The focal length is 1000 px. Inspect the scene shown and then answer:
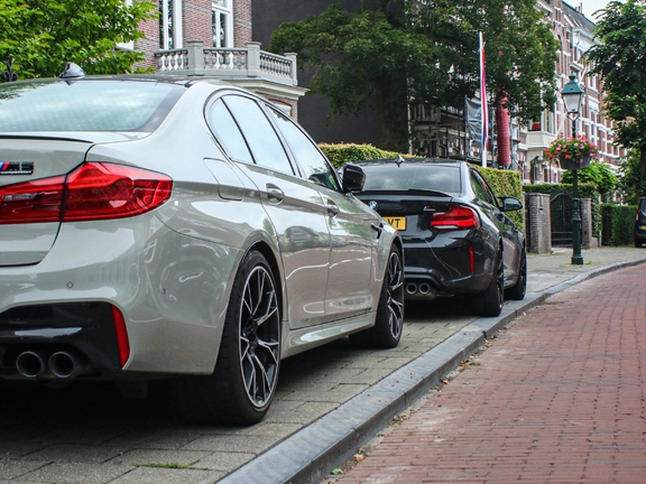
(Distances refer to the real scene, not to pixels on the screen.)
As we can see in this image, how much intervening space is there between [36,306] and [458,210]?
20.1 feet

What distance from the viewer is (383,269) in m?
7.14

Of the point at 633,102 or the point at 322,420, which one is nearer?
the point at 322,420

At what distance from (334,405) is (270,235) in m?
1.00

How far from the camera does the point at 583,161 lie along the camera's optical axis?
2562 cm

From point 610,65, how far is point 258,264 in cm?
4682

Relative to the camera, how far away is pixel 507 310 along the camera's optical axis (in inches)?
422

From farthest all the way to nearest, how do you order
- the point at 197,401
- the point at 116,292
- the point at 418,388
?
1. the point at 418,388
2. the point at 197,401
3. the point at 116,292

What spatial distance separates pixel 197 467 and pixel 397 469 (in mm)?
977

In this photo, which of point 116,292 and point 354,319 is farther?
point 354,319

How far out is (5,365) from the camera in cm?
379

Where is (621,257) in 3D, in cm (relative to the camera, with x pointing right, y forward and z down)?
(874, 2939, 44)

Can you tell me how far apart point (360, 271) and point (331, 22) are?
37264 millimetres

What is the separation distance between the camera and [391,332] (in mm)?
7462

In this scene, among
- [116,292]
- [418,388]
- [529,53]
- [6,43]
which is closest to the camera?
[116,292]

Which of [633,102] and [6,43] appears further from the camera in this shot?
[633,102]

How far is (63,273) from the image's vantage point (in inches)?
147

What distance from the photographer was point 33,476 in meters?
3.72

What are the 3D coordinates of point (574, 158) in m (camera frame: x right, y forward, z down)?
(6.28, 25.04, -2.08)

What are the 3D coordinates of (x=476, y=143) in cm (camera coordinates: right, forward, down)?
(892, 5846, -572)

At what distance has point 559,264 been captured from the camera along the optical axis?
914 inches

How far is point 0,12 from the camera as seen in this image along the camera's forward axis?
32.2ft

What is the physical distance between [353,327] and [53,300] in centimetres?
302
